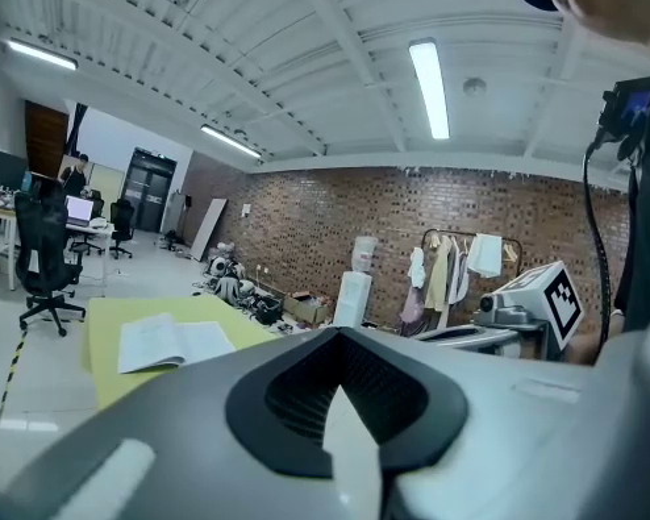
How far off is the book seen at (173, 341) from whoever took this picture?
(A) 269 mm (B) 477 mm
B

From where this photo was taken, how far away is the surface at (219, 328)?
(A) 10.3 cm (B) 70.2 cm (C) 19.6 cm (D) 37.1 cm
B

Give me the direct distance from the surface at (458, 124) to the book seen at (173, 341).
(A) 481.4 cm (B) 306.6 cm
B

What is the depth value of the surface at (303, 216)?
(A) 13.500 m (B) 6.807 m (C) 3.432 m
C

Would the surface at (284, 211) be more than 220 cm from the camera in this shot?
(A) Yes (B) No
A

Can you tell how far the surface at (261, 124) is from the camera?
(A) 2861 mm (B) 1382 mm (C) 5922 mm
A

